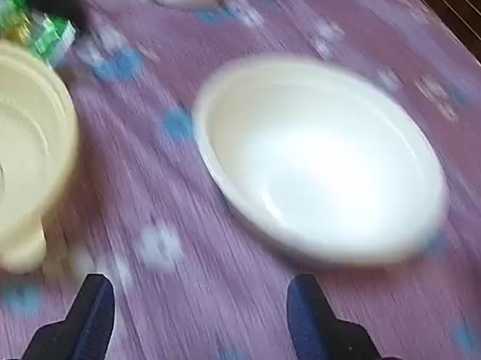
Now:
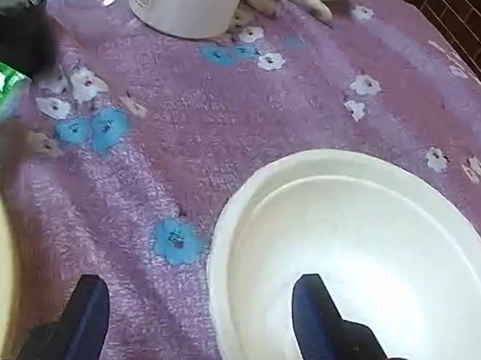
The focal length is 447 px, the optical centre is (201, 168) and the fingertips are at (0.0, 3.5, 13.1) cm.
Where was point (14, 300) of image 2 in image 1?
[75, 164]
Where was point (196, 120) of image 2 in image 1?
[194, 59]
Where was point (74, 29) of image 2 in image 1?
[98, 5]
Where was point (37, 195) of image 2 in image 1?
[85, 106]
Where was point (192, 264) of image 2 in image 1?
[192, 140]
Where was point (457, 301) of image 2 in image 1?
[397, 171]
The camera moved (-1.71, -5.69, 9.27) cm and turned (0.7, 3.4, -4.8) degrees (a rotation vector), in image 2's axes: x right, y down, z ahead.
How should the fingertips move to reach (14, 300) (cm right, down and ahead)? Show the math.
Same point in image 1: (75, 164)
Lens distortion: too large to triangulate
Estimated depth ≈ 12.2 cm
Right of the camera ≈ -5.6 cm
Down from the camera ≈ 4.0 cm
From the fingertips = (right, down, depth) - fingertips = (-5.6, 4.0, 12.2) - (0.0, 3.5, 13.1) = (-5.6, 0.5, -0.9) cm
Is that point where the fingertips would close? no
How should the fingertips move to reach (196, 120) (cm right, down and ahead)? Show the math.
Same point in image 1: (194, 59)
Lens distortion: small
Corrected for the turn = (194, 59) rotated by (-0.7, -3.4, 4.8) degrees = (176, 63)
Parallax in y = 63 - 120 = -57 px
Pixels from centre = 63 - 168 = -105 px
Depth = (focal length × move down - pixels from centre × move ahead) / parallax = (447 × (-5.69) - (-105) × 9.27) / (-57) = (-2543.43 - (-973.35)) / (-57) = -1570.08 / (-57) = 27.5 cm
Right of the camera = (x - centre x) × depth / focal length = (196 - 201) × 27.5 / 447 = -0.3 cm
Down from the camera = (y - centre y) × depth / focal length = (120 - 168) × 27.5 / 447 = -3.0 cm
From the fingertips = (right, down, depth) - fingertips = (-0.3, -3.0, 27.5) - (0.0, 3.5, 13.1) = (-0.3, -6.5, 14.4) cm
Is that point where the fingertips would close? no
